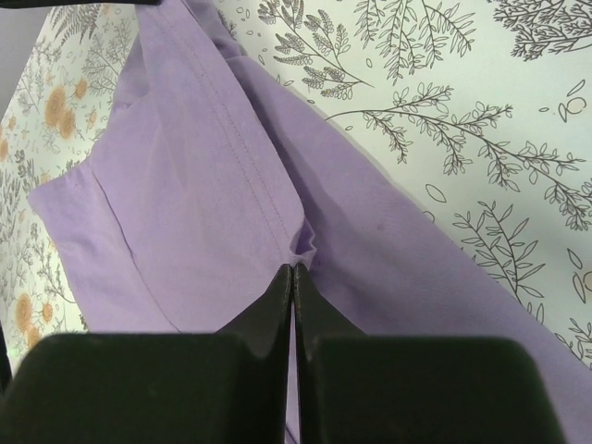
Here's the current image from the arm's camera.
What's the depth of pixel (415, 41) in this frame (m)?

~0.169 m

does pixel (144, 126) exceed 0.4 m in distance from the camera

No

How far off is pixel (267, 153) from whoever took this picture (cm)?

~18.8 cm

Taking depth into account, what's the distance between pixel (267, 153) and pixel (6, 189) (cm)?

~42.4 cm

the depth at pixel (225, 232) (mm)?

~207 mm

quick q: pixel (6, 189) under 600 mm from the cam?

Yes

